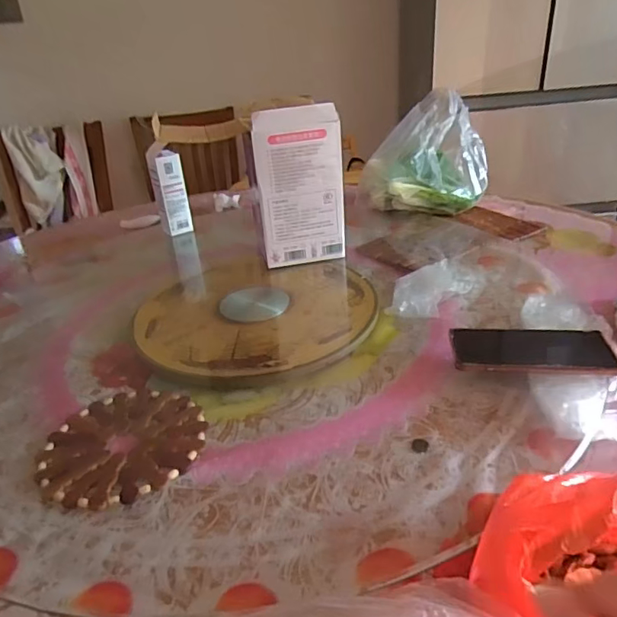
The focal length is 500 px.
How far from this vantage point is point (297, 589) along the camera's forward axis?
14.17 inches

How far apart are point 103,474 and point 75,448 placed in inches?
2.20

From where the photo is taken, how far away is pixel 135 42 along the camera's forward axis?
184.8 cm

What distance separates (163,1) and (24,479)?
1889 mm

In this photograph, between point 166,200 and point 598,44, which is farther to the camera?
point 598,44

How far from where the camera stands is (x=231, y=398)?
549 millimetres

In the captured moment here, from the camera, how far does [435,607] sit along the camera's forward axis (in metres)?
0.257

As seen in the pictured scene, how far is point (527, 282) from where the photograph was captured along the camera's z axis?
0.714m

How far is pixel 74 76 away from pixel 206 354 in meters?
1.649

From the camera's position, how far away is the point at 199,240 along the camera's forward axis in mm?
977

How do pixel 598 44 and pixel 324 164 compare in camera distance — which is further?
pixel 598 44

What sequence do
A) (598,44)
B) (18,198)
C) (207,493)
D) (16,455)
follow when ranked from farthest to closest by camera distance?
(598,44) > (18,198) > (16,455) > (207,493)

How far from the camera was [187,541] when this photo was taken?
402 millimetres

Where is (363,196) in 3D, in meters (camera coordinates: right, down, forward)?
(0.114, -0.231, 1.030)

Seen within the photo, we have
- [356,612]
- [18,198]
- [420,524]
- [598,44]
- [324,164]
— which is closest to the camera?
[356,612]

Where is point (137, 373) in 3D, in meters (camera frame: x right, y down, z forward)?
(-0.205, 0.078, 0.599)

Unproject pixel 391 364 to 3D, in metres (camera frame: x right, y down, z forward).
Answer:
(0.095, 0.064, 0.568)

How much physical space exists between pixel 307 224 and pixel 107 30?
1.535 m

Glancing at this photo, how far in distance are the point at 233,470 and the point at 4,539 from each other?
0.633ft

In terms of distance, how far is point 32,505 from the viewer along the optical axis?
0.438 meters

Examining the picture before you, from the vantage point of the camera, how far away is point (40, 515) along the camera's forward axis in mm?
431

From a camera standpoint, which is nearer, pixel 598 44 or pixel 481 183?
pixel 481 183

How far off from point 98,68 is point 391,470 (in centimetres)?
190.3
